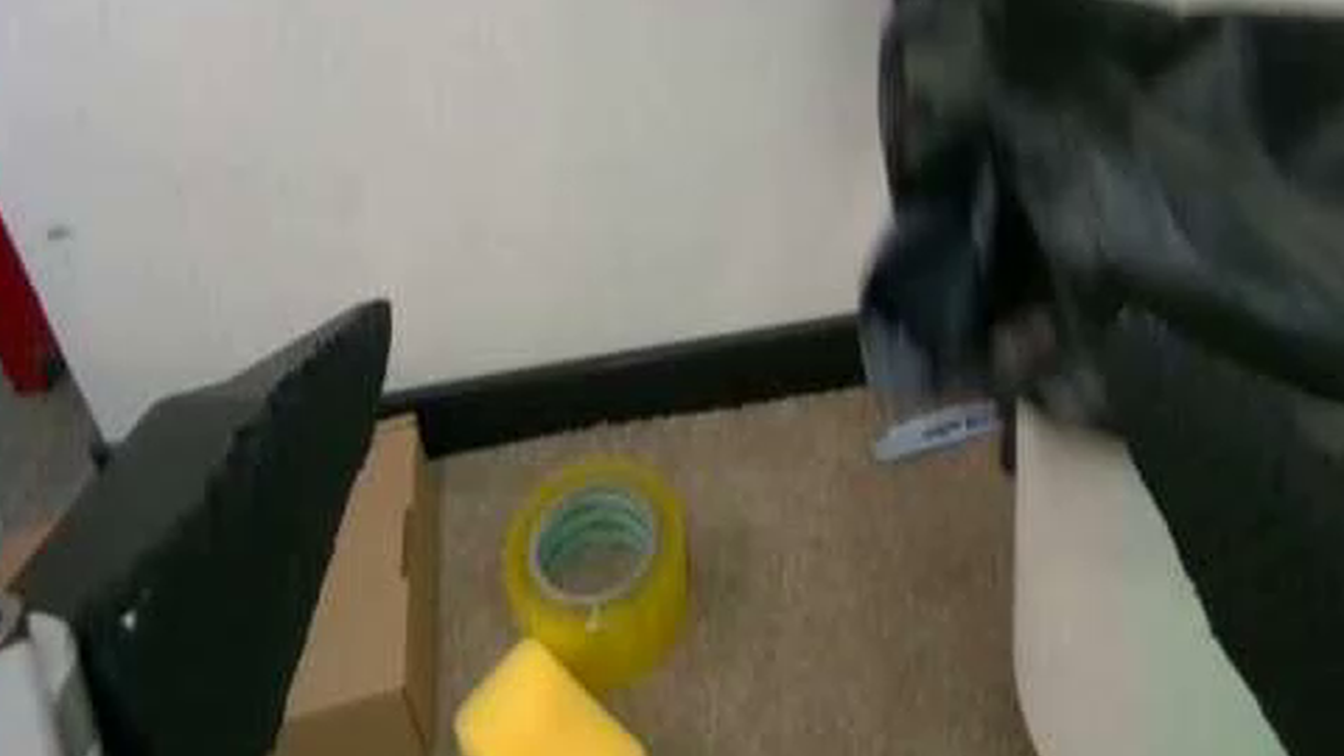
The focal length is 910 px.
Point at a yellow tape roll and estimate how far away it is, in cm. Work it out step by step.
Location: (597, 541)
Opposite edges: (505, 575), (687, 575)
Size in the image = 687 - 505 = 182 px
Real size ≈ 12.0 cm
Distance from the camera = focal length * real size / size in the image = 910 * 12.0 / 182 = 60.0 cm
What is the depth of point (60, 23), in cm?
56.5
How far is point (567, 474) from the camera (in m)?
0.643
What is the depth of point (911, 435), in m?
0.681
